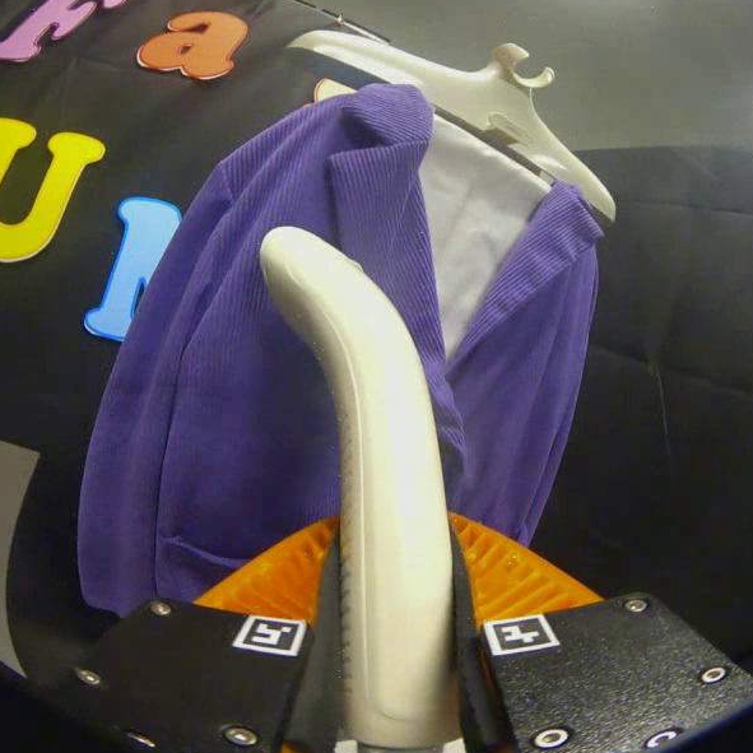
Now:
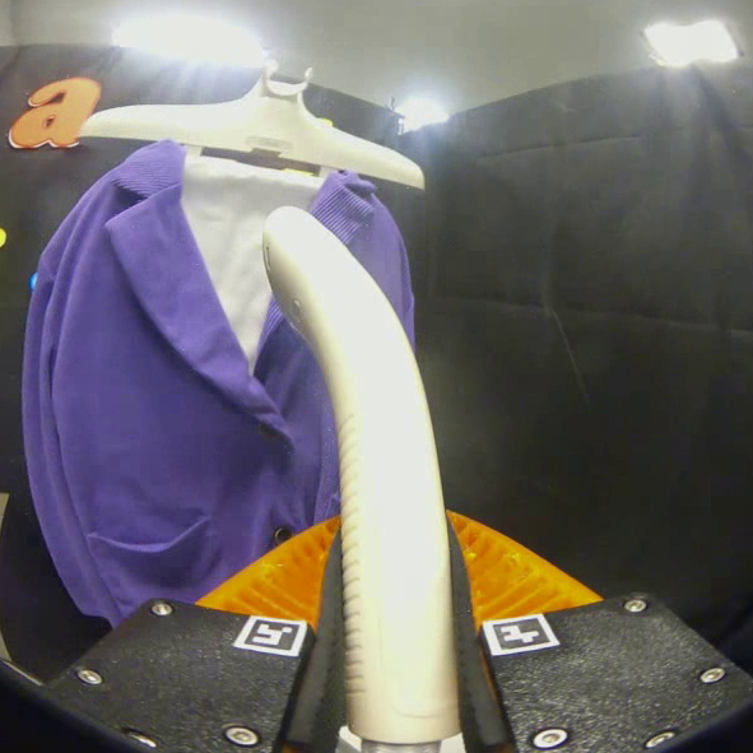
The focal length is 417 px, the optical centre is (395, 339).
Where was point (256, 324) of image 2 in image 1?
[460, 322]
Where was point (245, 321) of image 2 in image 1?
[449, 316]
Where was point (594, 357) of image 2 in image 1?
[686, 421]
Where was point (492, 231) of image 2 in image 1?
[611, 276]
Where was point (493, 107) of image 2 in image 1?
[625, 154]
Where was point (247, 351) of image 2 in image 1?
[448, 350]
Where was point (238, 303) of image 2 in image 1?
[448, 293]
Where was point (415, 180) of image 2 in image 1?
[609, 210]
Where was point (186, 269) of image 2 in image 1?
[416, 239]
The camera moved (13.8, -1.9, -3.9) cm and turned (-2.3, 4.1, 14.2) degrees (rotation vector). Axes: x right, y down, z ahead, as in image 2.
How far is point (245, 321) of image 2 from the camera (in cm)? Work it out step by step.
In image 1: (449, 316)
Lens distortion: too large to triangulate
Depth ≈ 33.2 cm
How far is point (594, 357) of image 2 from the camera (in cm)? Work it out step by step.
In image 1: (686, 421)
Lens distortion: too large to triangulate
Depth ≈ 65.3 cm
